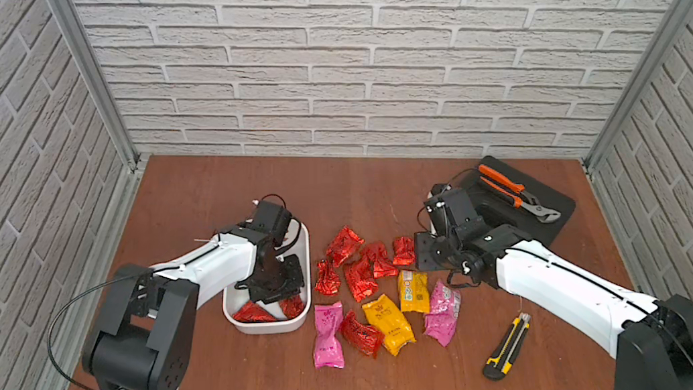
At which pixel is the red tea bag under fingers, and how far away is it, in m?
(376, 253), 1.021 m
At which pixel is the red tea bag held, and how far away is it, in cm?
(326, 283), 98.1 cm
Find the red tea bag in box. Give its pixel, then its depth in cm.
(344, 244), 103.6 cm
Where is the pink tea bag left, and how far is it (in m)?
(328, 345), 0.874 m
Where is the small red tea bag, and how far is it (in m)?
(368, 340), 0.892 m
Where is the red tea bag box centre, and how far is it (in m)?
(359, 275), 0.987 m
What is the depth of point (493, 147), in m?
1.25
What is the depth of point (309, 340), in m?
0.93
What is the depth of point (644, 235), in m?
1.08
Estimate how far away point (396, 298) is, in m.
0.97
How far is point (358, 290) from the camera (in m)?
0.97
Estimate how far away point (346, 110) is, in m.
1.16
